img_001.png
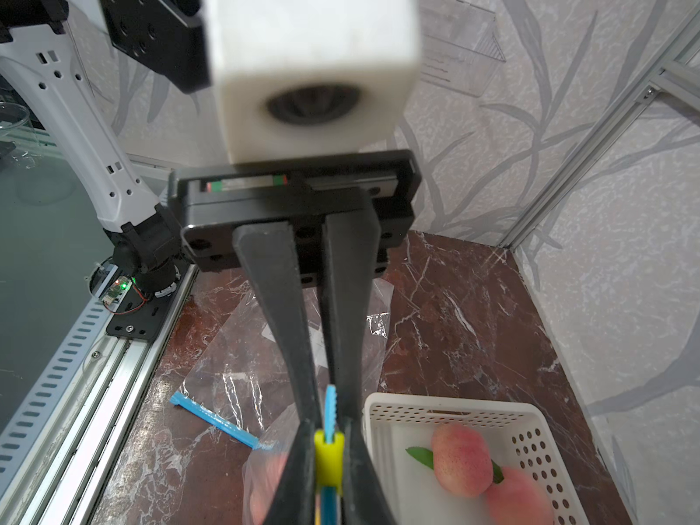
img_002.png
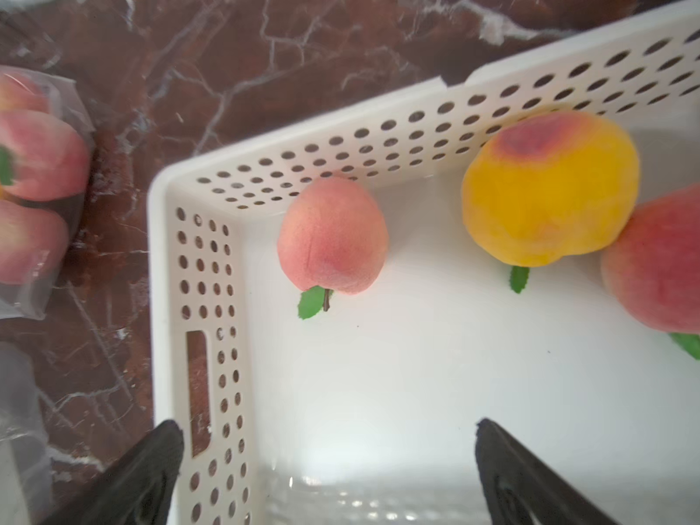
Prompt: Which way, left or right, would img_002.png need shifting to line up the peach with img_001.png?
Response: right

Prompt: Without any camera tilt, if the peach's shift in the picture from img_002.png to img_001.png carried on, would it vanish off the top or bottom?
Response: bottom

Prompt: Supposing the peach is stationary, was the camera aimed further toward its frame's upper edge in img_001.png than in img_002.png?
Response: yes

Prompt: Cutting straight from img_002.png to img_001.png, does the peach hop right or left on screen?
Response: right

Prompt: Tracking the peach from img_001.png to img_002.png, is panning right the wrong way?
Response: yes

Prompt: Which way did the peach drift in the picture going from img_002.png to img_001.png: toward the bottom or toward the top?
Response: toward the bottom

